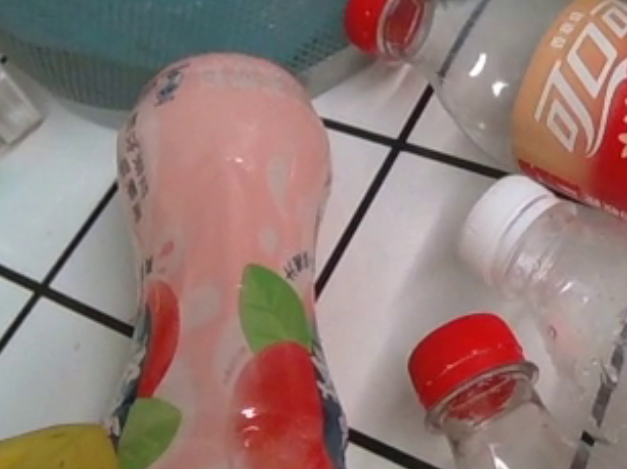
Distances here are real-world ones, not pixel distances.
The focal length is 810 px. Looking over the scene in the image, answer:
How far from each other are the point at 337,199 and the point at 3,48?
0.150 metres

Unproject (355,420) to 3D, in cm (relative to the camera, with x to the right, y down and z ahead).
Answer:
(1.4, 5.6, 25.2)

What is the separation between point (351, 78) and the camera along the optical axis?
12.54 inches

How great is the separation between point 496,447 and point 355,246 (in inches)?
3.65

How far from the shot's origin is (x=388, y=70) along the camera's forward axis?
0.314 meters

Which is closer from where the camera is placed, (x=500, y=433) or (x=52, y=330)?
(x=500, y=433)

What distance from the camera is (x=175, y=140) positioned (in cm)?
24.0

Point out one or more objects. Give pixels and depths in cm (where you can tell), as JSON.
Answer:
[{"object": "red-capped clear bottle", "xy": [492, 394]}, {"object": "pink-labelled bottle", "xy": [222, 373], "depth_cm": 20.2}]

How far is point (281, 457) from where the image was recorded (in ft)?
0.647

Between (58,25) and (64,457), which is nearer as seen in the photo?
(64,457)

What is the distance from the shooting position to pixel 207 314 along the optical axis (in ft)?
0.699

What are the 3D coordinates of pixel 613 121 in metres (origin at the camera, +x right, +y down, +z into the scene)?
(0.081, -0.030, 0.208)

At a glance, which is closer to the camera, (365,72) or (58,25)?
(58,25)

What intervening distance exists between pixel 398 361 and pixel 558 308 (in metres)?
0.065

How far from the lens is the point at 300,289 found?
226 mm

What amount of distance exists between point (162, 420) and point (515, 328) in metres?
0.109

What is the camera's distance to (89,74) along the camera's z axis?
0.320 m

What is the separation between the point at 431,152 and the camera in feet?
0.949
